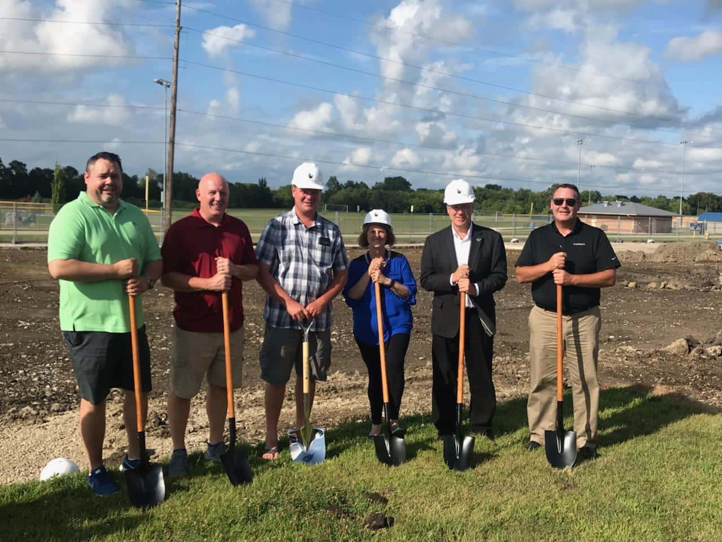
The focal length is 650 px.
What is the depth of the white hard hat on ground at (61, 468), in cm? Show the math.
Edges: (39, 476), (78, 467)
Actual size ≈ 30.9 cm
Apparent size = √((78 − 39)² + (476 − 467)²) = 40 px
Distance = focal length × actual size / apparent size = 650 × 30.9 / 40 = 502.1 cm
